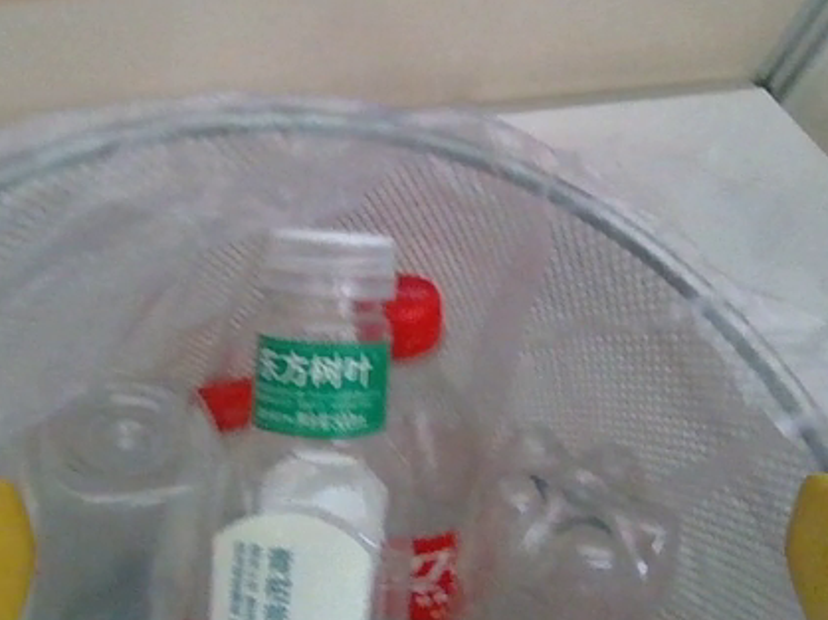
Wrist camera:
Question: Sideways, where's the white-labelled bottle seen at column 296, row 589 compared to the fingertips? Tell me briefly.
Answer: Roughly 3.0 centimeters to the left.

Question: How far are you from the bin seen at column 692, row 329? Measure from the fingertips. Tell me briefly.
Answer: 15.3 centimeters from the fingertips.

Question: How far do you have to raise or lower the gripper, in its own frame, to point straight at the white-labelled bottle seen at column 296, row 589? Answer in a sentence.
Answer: The gripper should go 11.1 centimeters down.

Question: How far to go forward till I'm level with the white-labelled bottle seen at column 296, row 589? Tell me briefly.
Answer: 8.1 centimeters forward.

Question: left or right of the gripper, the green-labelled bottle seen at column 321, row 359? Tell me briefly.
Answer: Easy: left.

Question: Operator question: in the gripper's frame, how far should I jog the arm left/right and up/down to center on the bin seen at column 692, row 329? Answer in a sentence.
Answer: You'd move 8.2 centimeters to the right and 5.0 centimeters down.

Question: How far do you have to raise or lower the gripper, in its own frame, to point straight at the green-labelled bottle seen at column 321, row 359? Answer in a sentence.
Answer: Move 6.1 centimeters down.

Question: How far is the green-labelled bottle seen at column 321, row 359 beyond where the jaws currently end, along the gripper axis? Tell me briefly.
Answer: Approximately 12.0 centimeters.

